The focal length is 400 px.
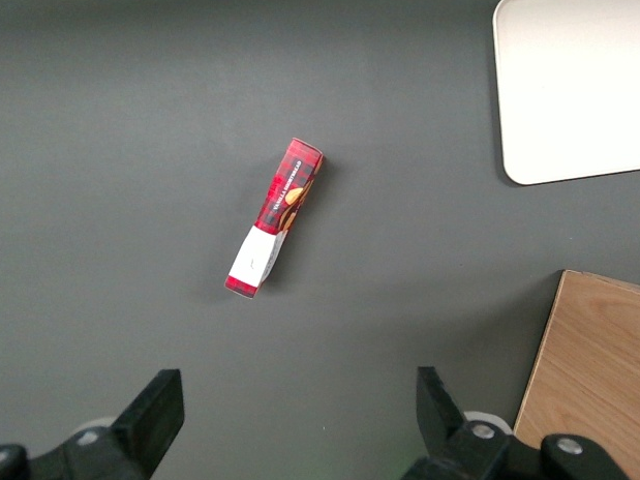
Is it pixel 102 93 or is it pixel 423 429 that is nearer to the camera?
pixel 423 429

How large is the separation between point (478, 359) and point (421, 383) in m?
0.547

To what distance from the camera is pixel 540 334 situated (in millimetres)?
617

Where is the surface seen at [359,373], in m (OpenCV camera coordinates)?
(0.062, 0.213, 0.633)

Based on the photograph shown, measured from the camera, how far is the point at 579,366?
52.9cm

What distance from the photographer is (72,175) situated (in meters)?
0.600

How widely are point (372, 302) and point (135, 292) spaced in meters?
0.367

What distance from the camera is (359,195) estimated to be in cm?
59.6

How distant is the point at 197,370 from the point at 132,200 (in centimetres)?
28.4

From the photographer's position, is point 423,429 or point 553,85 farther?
point 553,85

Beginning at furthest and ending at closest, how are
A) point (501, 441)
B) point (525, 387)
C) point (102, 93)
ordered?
point (525, 387)
point (102, 93)
point (501, 441)

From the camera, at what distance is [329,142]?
1.923ft

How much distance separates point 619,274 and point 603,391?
0.210 meters

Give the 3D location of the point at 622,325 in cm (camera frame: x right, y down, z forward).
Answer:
(36.4, 10.3, 47.3)

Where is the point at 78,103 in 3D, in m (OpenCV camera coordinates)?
(-0.352, -0.198, 0.586)

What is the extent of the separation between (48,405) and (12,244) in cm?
26.5

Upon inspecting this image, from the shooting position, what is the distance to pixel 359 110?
0.579m

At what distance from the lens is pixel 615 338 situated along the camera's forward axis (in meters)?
0.479

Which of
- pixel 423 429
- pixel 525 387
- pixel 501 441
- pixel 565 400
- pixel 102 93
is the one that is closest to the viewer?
pixel 501 441

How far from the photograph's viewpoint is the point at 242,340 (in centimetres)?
63.0

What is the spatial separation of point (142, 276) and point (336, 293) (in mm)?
300

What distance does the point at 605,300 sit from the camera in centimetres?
50.7

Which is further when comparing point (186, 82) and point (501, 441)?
point (186, 82)
